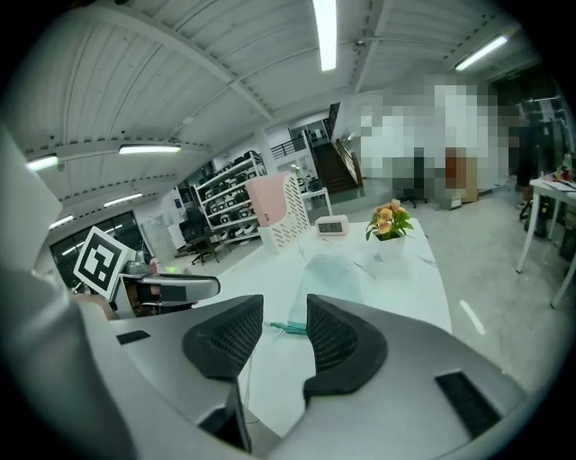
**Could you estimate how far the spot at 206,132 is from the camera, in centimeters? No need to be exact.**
Around 245 centimeters.

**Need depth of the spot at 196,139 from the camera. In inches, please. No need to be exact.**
Around 100 inches.

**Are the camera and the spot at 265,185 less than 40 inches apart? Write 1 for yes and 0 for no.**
1

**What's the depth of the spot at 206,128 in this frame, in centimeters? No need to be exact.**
Around 232 centimeters.

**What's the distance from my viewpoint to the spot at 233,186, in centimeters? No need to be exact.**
Around 312 centimeters.

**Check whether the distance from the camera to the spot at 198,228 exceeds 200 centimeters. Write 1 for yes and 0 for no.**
1

